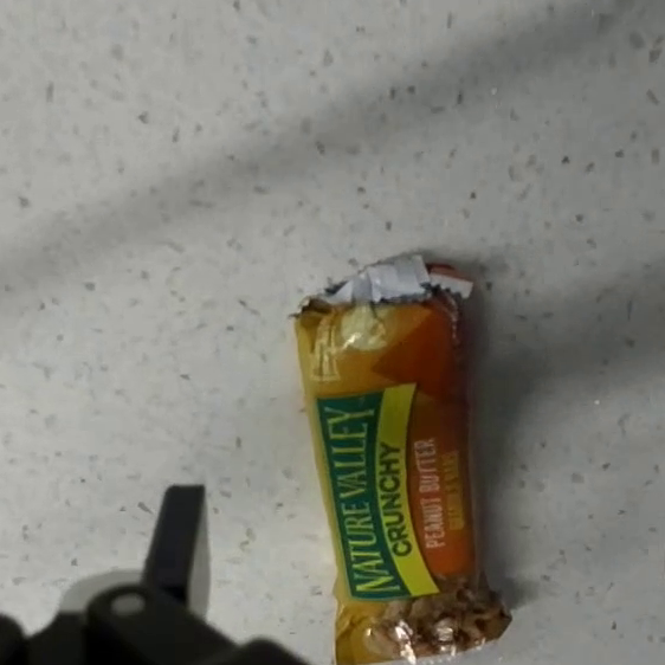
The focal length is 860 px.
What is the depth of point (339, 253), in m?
0.220
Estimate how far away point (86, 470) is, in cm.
24.8
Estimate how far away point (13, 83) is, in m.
0.196
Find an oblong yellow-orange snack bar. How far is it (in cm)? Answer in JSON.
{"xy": [382, 327], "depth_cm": 20.6}
